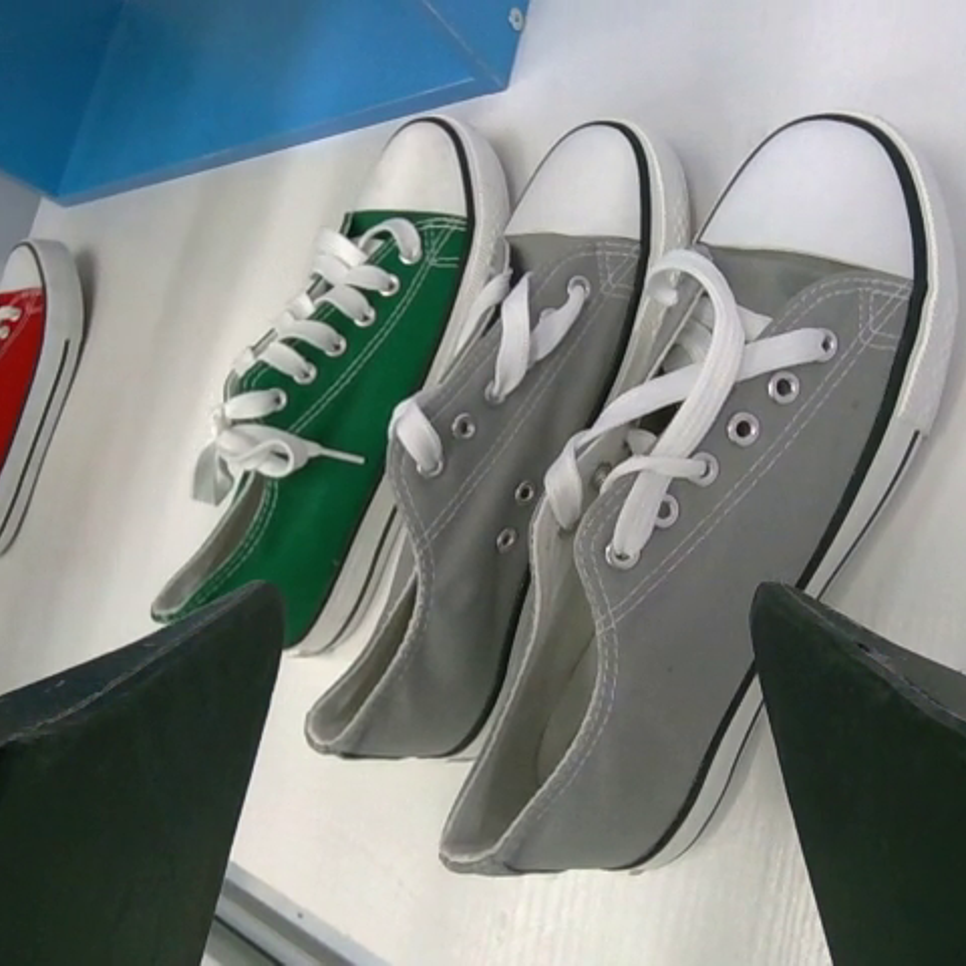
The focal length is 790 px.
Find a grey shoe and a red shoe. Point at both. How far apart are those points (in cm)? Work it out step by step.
Grey shoe: pixel (564, 337), depth ≈ 26.8 cm
Red shoe: pixel (1, 393), depth ≈ 56.6 cm
Gap across the image ≈ 39.8 cm
Depth gap = 56.6 − 26.8 = 29.8 cm
Straight-line distance = √(gap across the image² + depth gap²) = √(39.8² + 29.8²) = 49.7 cm
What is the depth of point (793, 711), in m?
0.124
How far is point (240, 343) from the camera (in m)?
0.476
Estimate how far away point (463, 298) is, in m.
0.338
